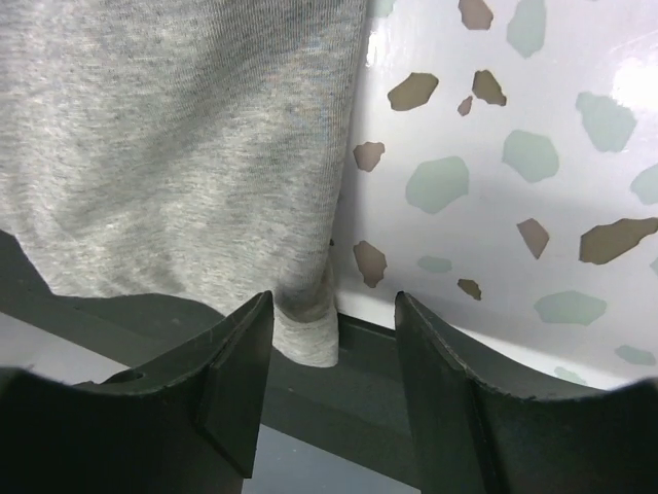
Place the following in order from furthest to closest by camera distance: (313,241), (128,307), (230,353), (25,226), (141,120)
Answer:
1. (128,307)
2. (25,226)
3. (313,241)
4. (141,120)
5. (230,353)

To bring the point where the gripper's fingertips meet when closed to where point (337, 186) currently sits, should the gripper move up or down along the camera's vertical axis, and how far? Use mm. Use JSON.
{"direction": "up", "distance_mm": 39}

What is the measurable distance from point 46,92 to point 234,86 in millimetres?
57

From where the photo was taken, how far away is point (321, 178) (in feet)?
0.398

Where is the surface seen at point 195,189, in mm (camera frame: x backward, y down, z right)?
(-139, -22, -49)

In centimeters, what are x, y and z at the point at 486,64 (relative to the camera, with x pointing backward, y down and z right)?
(-9.6, -4.5, 3.6)

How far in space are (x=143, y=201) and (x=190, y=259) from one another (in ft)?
0.104

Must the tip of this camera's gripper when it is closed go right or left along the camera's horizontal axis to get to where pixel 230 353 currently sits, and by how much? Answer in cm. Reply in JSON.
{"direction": "left", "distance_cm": 2.2}

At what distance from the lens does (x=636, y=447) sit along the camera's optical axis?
0.035m

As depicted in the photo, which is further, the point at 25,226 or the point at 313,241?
the point at 25,226

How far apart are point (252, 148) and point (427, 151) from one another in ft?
0.169

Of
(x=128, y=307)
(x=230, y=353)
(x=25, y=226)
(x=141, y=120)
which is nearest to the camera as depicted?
(x=230, y=353)

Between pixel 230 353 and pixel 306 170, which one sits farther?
pixel 306 170

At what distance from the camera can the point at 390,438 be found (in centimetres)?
20.3

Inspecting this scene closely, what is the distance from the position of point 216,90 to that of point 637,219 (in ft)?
0.380

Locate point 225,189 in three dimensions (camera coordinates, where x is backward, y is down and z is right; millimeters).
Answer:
(-134, -21, -37)

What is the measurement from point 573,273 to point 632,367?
0.141ft

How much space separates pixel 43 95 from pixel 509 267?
149 millimetres

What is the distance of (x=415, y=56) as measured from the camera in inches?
3.97

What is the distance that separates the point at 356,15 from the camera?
0.317ft

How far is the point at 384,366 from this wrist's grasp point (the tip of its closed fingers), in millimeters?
46

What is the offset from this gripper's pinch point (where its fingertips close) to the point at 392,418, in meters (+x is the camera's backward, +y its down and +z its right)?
(-0.043, 0.061, 0.028)

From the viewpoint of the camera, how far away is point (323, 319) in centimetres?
15.6

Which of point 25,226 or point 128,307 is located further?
point 128,307

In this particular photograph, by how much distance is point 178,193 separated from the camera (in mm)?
143

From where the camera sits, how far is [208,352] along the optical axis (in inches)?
3.45

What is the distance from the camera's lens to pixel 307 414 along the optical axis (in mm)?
219
